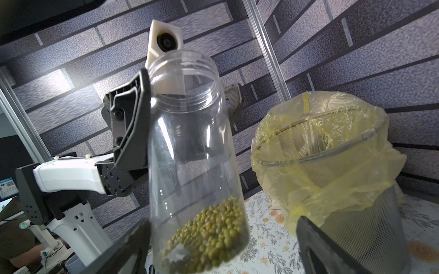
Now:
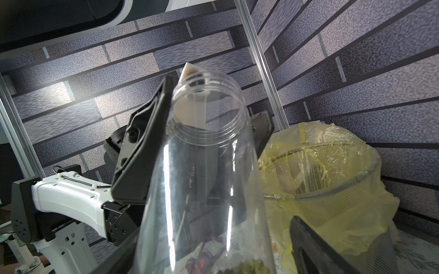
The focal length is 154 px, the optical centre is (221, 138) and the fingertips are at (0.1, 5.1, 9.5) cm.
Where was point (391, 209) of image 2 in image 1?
[397, 166]
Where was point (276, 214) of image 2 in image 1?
[281, 180]
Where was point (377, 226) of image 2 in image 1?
[383, 182]
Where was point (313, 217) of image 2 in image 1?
[318, 179]
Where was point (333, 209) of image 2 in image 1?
[338, 169]
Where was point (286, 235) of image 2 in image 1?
[291, 198]
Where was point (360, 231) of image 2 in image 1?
[366, 187]
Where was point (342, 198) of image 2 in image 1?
[348, 157]
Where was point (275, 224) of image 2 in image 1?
[280, 190]
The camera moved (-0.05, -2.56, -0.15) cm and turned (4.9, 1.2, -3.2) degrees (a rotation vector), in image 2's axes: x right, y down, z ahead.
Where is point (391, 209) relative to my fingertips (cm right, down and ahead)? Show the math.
Match in image 1: (397, 166)
Lens distortion: small, but non-square pixels can throw off triangulation
Estimated depth ≈ 21.3 cm
Right of the camera ≈ 23.7 cm
Down from the camera ≈ 9.3 cm
From the fingertips = (right, down, depth) − fingertips = (23.7, 9.3, 21.3) − (0.1, 5.1, 9.5) = (23.6, 4.2, 11.8) cm
Is that point where the fingertips would close? no
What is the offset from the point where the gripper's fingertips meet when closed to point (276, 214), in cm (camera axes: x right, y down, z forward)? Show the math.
Match in image 1: (281, 180)
Lens distortion: small, but non-square pixels can throw off triangulation
Estimated depth ≈ 25.2 cm
Right of the camera ≈ 9.0 cm
Down from the camera ≈ 11.7 cm
From the fingertips = (right, down, depth) − fingertips = (9.0, 11.7, 25.2) − (0.1, 5.1, 9.5) = (8.9, 6.6, 15.7) cm
Is that point where the fingertips would close? no
